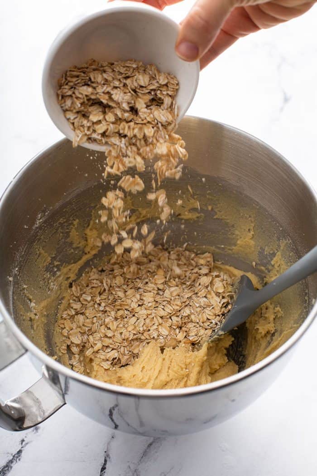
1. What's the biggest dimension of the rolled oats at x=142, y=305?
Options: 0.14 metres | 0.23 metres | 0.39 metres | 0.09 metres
0.14 metres
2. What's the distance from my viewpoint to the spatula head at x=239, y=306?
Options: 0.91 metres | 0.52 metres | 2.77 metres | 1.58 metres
0.52 metres
